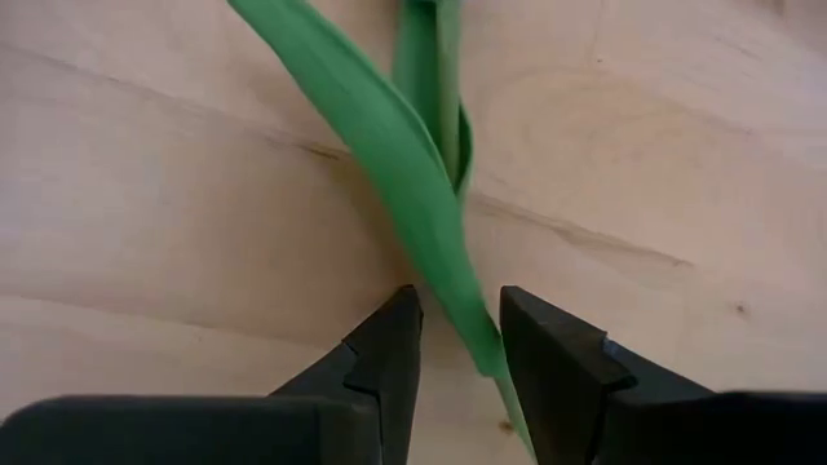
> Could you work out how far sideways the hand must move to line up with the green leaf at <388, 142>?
Roughly 1.6 cm to the left.
